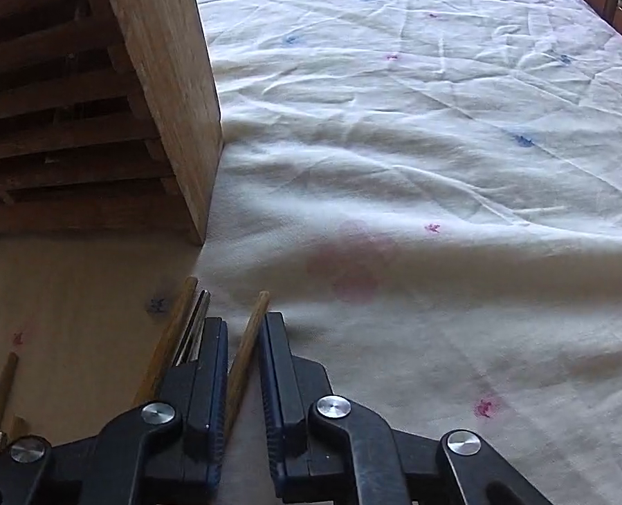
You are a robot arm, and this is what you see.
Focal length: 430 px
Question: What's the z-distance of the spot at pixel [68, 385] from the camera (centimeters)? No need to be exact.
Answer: That's 12 cm.

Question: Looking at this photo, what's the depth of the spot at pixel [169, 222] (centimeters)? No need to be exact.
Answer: Its depth is about 14 cm.

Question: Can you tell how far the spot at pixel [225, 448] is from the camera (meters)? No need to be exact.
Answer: That's 0.11 m.

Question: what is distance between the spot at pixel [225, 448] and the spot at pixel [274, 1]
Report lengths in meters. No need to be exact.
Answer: My estimate is 0.27 m.

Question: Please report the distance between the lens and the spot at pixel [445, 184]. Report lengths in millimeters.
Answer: Roughly 157 mm from the viewpoint.

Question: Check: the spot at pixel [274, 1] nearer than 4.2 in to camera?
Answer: no

